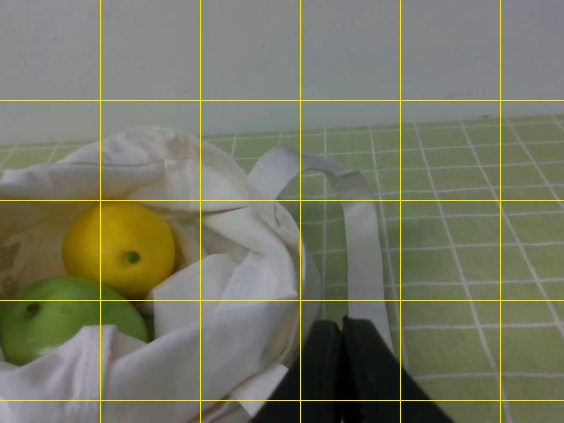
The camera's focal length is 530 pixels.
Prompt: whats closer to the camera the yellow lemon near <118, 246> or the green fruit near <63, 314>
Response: the green fruit

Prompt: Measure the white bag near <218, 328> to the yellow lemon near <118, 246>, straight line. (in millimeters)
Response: roughly 94 mm

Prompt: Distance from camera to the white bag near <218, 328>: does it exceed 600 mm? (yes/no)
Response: no

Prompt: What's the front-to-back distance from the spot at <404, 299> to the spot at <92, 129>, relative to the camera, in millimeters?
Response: roughly 246 mm

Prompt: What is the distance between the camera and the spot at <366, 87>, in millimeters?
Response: roughly 558 mm

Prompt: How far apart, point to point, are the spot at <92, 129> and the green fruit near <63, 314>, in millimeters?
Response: roughly 385 mm

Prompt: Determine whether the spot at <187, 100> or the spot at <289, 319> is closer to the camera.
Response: the spot at <289, 319>

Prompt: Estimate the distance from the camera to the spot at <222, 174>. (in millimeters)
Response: roughly 326 mm

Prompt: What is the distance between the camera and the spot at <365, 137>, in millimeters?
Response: roughly 556 mm

